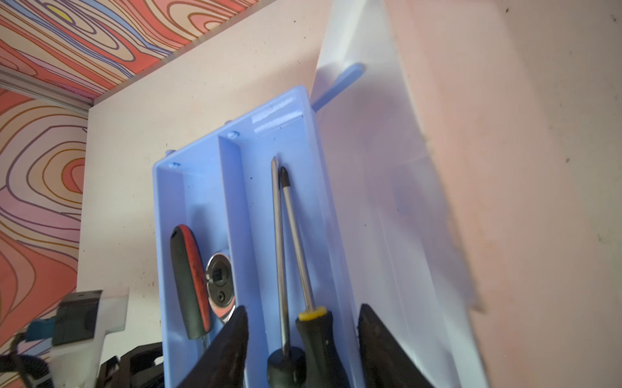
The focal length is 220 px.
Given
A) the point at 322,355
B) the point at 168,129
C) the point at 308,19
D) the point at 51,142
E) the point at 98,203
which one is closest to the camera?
the point at 322,355

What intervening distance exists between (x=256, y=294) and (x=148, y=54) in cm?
56.6

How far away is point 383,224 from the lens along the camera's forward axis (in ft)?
0.767

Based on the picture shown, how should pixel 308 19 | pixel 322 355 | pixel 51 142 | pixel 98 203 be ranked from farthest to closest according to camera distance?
pixel 51 142 → pixel 98 203 → pixel 308 19 → pixel 322 355

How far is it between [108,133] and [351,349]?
68.4 cm

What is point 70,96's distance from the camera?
58.1 centimetres

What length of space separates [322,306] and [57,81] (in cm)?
80.9

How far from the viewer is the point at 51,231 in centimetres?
54.5

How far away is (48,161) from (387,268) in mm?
816

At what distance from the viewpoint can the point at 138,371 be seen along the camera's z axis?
0.201 metres

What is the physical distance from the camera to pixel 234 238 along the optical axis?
132mm

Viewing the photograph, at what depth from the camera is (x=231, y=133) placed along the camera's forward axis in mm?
144

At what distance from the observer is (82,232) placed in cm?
53.9

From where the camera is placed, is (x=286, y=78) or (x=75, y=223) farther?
(x=75, y=223)

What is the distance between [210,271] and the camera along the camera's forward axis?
0.480ft

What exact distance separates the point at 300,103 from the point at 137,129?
1.664 ft

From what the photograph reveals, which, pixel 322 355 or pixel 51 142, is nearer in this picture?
pixel 322 355

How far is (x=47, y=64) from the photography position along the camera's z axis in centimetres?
48.9

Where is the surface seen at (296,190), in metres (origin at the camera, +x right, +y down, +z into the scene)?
(-0.001, -0.001, 0.134)

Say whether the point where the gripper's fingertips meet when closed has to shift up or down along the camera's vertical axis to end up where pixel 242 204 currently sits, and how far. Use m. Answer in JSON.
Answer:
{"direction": "up", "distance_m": 0.044}

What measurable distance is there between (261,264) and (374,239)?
0.472 feet

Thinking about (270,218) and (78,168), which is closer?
(270,218)

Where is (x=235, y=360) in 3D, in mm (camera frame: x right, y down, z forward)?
(-22, 56, 77)

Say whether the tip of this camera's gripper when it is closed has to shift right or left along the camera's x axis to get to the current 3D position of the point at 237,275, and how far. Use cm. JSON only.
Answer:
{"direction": "left", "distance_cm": 3.5}

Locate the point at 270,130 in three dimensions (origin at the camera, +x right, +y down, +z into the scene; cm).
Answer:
(-1.9, -3.9, 14.6)

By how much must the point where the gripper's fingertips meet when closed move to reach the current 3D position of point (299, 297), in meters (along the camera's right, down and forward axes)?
(0.001, 0.005, 0.030)

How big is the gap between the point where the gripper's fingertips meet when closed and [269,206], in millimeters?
67
